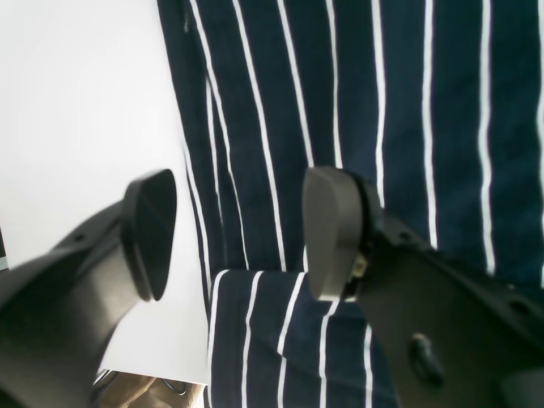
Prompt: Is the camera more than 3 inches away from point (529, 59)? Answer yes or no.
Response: Yes

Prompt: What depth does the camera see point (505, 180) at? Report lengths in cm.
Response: 17.6

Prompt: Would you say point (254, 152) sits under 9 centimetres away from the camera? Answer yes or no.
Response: No

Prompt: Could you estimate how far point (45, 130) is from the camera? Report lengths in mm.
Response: 250

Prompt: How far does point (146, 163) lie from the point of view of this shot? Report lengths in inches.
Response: 9.1

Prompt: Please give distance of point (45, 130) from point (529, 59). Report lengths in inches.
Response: 13.2

